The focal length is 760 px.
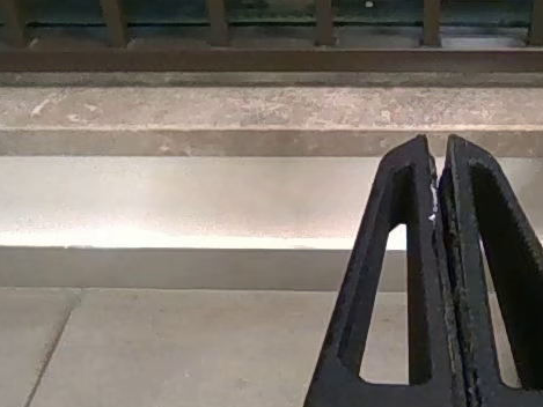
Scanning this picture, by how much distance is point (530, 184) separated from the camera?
2.917 ft

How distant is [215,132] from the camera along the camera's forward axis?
89.8 centimetres

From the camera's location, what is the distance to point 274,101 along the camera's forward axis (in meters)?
0.924

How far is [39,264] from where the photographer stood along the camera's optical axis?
1.090 metres

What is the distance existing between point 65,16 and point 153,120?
0.190m

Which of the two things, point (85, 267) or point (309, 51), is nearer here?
point (309, 51)

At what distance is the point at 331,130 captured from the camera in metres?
0.874

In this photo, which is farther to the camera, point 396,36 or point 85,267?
point 85,267

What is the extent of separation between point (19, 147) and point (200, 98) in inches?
8.85

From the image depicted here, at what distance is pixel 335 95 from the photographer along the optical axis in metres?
0.921

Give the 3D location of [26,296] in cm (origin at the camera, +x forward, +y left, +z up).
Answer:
(110.4, 34.0, -13.0)

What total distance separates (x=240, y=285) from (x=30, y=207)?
29.6 centimetres

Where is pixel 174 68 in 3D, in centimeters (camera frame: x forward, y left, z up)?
(95.3, 11.8, 16.9)

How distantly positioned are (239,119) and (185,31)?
0.144 meters

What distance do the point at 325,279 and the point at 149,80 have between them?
350 millimetres

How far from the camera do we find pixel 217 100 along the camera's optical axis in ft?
3.068

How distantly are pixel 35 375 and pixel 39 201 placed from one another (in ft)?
0.734

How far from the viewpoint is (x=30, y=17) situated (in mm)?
986

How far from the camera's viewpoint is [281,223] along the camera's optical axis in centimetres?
100.2

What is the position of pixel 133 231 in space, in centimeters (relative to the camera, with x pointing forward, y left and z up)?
(104.5, 18.2, -3.7)
